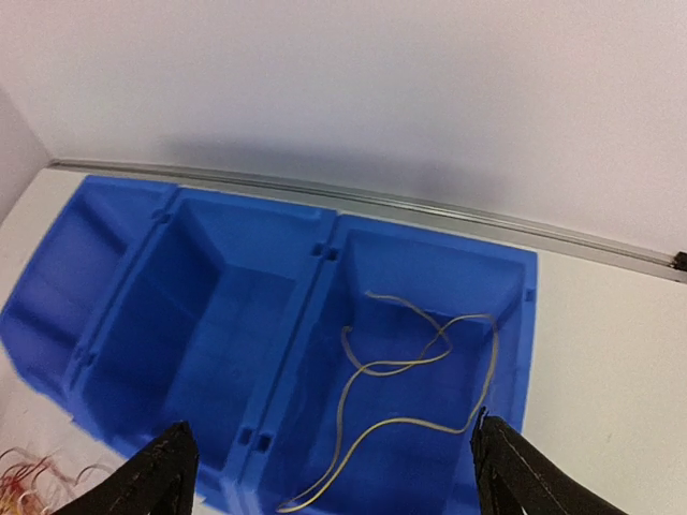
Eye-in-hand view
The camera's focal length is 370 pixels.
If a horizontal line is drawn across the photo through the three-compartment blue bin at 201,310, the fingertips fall below it.
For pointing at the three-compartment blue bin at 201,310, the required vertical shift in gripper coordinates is down.
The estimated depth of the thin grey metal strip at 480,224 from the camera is 0.415 m.
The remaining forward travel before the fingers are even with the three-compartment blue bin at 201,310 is 0.243 m.
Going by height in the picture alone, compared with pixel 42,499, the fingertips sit higher.
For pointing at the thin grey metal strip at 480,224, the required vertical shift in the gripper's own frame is down.
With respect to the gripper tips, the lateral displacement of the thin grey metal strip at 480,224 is 0.176 m to the right.
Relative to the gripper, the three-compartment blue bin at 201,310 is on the left.
